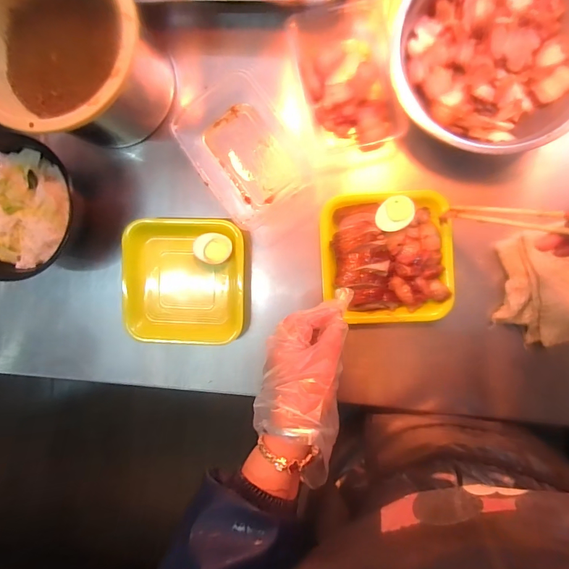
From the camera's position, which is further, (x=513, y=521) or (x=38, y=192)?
(x=38, y=192)

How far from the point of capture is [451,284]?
0.428 meters

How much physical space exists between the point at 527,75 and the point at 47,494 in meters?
2.374

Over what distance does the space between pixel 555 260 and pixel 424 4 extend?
31.6cm

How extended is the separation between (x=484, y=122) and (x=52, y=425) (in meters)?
1.987

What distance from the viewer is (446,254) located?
0.428m

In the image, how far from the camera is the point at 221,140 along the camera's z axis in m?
0.481

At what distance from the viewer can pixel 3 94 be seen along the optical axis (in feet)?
1.414

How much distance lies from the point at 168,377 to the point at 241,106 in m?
0.368

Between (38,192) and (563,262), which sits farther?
(38,192)

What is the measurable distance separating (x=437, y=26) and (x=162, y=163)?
371 millimetres

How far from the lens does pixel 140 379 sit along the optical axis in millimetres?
541

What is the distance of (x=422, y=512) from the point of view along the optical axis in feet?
0.731

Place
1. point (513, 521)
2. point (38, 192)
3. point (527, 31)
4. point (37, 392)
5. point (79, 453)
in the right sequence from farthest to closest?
1. point (79, 453)
2. point (37, 392)
3. point (38, 192)
4. point (527, 31)
5. point (513, 521)

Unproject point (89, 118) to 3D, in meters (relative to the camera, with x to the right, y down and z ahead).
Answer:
(-0.192, -0.169, 0.390)

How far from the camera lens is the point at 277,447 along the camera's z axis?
12.80 inches

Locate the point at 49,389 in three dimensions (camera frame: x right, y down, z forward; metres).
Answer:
(-0.923, 0.409, 1.664)

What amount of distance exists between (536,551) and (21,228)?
22.86 inches

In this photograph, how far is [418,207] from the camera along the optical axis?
43.5cm

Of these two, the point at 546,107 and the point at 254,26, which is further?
the point at 254,26

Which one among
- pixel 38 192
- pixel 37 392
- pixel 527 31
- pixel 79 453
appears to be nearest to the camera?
pixel 527 31

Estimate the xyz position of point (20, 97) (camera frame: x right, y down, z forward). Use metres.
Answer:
(-0.288, -0.210, 0.440)

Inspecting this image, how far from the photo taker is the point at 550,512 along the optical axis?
0.630 ft
